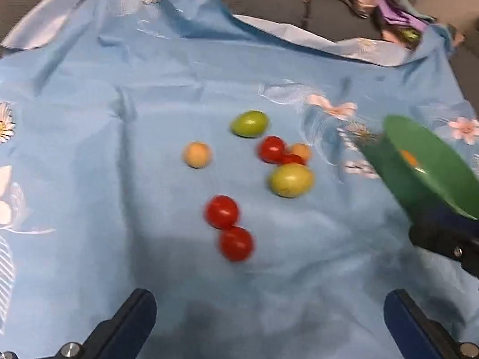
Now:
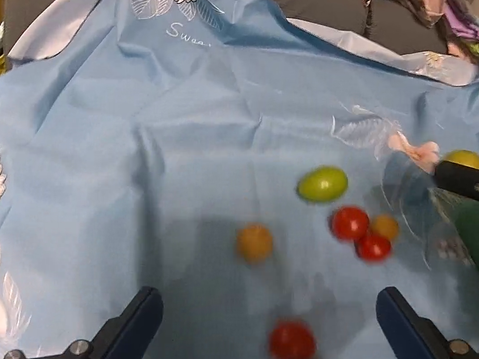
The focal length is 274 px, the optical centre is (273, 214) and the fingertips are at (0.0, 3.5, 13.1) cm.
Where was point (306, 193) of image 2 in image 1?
[236, 128]
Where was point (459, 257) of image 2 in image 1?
[364, 173]
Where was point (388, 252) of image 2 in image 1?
[302, 167]
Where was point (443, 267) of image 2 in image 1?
[350, 179]
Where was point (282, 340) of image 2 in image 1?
[214, 204]
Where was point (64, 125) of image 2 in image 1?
[59, 90]
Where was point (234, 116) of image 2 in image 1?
[186, 81]
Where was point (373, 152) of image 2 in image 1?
[295, 107]
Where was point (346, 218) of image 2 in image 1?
[267, 144]
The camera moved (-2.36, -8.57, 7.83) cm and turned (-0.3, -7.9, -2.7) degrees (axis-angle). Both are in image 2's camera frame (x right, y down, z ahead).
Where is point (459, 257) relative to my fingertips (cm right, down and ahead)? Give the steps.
Same point in image 1: (364, 173)
Lens distortion: too large to triangulate
Depth by eye ≈ 21.3 cm
Right of the camera ≈ 17.5 cm
Down from the camera ≈ 4.1 cm
Offset = (right, down, depth) − fingertips = (17.5, 4.1, 21.3) − (0.0, 3.5, 13.1) = (17.5, 0.6, 8.2) cm
Between the fingers? no
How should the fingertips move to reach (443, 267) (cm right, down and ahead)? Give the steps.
Same point in image 1: (350, 179)
Lens distortion: too large to triangulate
Depth by eye ≈ 21.6 cm
Right of the camera ≈ 15.8 cm
Down from the camera ≈ 5.0 cm
Offset = (right, down, depth) − fingertips = (15.8, 5.0, 21.6) − (0.0, 3.5, 13.1) = (15.8, 1.5, 8.5) cm
Between the fingers? no
